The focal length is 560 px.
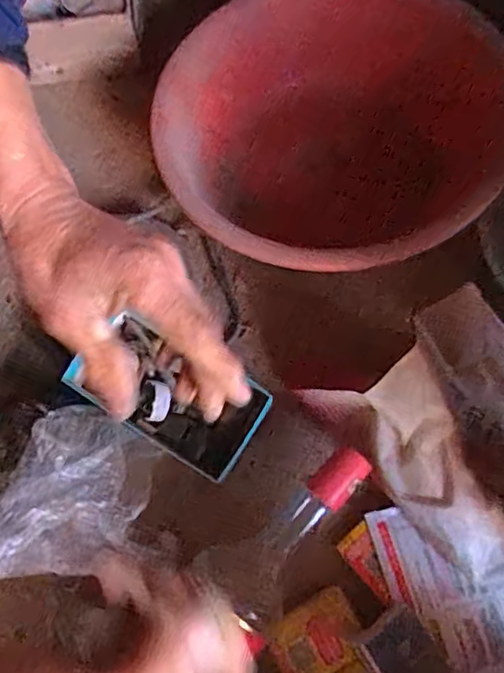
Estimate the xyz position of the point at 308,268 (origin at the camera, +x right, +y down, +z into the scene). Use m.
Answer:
(0.049, -0.059, 0.492)

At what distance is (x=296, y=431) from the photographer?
0.54m

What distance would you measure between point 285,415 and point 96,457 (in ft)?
0.59

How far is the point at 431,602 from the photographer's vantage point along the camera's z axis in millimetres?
471

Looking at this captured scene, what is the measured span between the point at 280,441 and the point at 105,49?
1.676 ft

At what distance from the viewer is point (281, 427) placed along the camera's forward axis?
54.1cm

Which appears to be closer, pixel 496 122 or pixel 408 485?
pixel 408 485

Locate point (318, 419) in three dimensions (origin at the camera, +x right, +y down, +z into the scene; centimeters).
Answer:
(6.4, 8.0, 53.9)

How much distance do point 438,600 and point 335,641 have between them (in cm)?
9.6

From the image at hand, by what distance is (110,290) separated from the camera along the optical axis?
0.999ft

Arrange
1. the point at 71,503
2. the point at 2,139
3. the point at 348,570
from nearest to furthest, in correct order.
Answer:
the point at 2,139, the point at 71,503, the point at 348,570

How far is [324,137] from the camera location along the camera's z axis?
70.7cm

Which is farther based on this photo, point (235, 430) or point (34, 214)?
point (235, 430)

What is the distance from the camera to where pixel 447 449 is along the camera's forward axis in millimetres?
459

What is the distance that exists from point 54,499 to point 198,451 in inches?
5.39

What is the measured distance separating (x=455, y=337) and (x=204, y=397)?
10.41 inches

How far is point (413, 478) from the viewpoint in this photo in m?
0.45

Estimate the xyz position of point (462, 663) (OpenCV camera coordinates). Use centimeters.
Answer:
(17.4, 27.1, 45.6)

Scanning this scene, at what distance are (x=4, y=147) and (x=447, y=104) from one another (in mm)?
502

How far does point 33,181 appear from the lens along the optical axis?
0.32m

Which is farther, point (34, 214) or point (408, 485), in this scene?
point (408, 485)

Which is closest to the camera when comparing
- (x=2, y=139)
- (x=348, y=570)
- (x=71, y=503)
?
(x=2, y=139)

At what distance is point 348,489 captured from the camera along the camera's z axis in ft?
1.52
